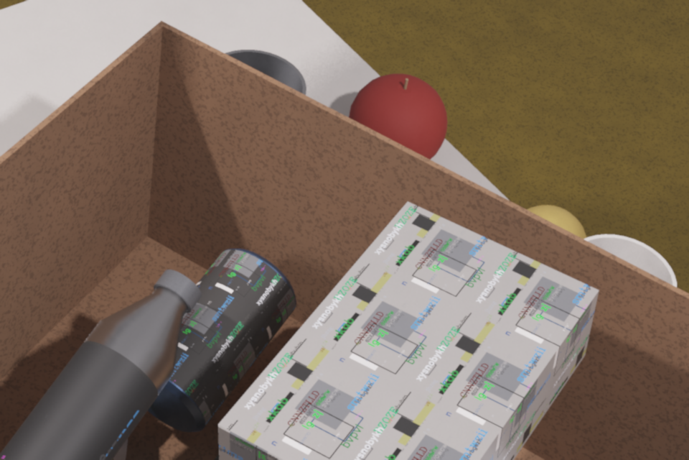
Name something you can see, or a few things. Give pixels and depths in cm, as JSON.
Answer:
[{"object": "bottle", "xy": [109, 379], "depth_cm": 108.3}]

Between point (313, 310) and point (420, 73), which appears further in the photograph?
point (420, 73)

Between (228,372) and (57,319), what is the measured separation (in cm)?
17.7

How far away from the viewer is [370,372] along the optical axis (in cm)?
100.5

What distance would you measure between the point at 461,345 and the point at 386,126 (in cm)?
40.5

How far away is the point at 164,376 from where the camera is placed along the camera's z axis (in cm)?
111.1

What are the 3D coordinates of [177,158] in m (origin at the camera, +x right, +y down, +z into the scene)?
(-0.125, -0.053, 1.278)

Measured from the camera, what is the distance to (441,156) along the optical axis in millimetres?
1469

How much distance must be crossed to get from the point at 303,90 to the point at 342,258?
0.632 feet

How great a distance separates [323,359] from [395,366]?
0.04 meters

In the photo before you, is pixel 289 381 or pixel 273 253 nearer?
pixel 289 381

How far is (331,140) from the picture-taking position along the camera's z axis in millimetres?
1176

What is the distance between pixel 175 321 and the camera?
1.12 m

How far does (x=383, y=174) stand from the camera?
3.835 feet

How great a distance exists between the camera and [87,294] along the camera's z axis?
1.30 metres

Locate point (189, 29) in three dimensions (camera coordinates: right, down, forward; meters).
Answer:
(-0.140, -0.181, 1.540)

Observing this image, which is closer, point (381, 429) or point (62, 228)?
point (381, 429)

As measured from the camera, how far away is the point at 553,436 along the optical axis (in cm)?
123.6
